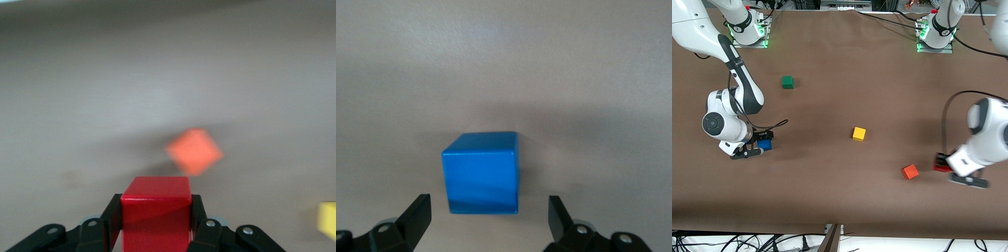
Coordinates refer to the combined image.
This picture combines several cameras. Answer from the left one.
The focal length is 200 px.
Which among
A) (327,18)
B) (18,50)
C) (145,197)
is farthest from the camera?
(327,18)

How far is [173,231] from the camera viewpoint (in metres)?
0.138

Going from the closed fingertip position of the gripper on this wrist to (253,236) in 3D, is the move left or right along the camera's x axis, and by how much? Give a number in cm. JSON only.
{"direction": "right", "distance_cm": 5.3}

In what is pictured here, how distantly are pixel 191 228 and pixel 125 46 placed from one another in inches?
10.93

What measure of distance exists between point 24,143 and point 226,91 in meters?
0.327

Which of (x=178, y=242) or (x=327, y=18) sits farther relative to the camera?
(x=327, y=18)

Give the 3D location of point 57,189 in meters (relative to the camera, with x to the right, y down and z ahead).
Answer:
(-0.178, 0.096, 0.318)

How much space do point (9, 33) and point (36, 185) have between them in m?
0.235

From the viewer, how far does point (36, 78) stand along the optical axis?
1.015ft

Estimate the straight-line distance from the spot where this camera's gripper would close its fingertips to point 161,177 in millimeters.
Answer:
23

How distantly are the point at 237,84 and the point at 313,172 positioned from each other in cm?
20.0

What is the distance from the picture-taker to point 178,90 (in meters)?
0.324

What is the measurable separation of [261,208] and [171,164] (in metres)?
0.171

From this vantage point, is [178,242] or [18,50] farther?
[18,50]

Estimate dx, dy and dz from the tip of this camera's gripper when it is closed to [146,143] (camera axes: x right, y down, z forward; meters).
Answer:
(-0.026, -0.037, 0.160)

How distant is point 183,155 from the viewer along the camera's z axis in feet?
0.924

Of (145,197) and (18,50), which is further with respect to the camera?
(18,50)

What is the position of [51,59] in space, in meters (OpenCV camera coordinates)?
(-0.181, -0.106, 0.310)

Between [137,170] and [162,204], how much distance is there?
195mm

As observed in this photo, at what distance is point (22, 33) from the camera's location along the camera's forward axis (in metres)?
0.306

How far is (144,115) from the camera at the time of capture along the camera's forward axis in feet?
1.057

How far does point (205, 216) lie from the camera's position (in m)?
0.125

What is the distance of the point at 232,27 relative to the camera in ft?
1.067

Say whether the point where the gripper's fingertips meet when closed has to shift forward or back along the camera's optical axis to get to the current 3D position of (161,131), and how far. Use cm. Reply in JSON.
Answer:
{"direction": "forward", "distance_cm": 16.1}

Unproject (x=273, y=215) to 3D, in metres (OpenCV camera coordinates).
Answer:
(0.176, 0.149, 0.343)

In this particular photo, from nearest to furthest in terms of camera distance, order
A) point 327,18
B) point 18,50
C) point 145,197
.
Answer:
point 145,197 → point 18,50 → point 327,18

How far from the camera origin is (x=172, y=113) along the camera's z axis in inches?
12.79
